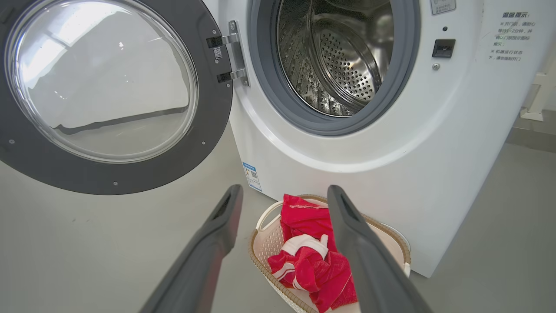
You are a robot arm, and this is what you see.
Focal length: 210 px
Q1. If I drew a straight line from the surface at (x=98, y=143) to the surface at (x=179, y=29), how long would it be? Give it in cm. Leave out the unit.
A1. 27.9

Q2. Which one's nearer, the surface at (x=179, y=29) or the surface at (x=387, y=84)?
A2. surface at (x=387, y=84)

Q3. What's farther from the viewpoint: the surface at (x=448, y=46) or the surface at (x=64, y=137)?
A3. surface at (x=64, y=137)

Q4. How far is the surface at (x=259, y=176) from me, looking through this camera? Give it in cm. Leave out the unit.
A4. 73.3

Q5. Can you tell how far the surface at (x=432, y=25) is from the camera? Give it in cm. Leave out the unit.
A5. 26.7

Q6. The surface at (x=387, y=84) and the surface at (x=259, y=176): distance? Give it in cm. Leave out the unit.
A6. 48.5

Q7. From this vantage point, how far off is the surface at (x=98, y=143)? Give it in cm. Leave out the unit.
A7. 42.2

Q8. How far from the surface at (x=448, y=46) is the surface at (x=432, y=25)? Give it in cm. Leave out the unit.
A8. 3.4

